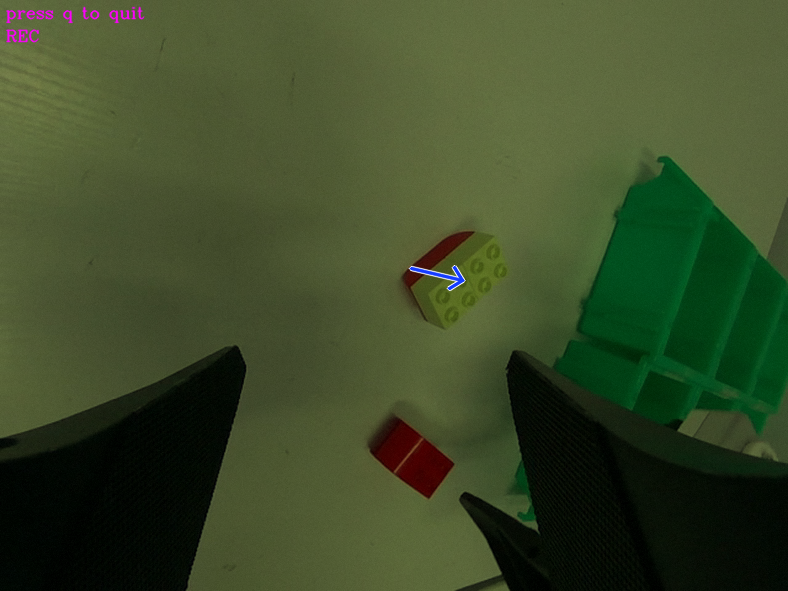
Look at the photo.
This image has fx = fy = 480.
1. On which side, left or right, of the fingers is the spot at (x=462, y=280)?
Right
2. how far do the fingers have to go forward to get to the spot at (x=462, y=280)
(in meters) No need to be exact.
Roughly 0.12 metres
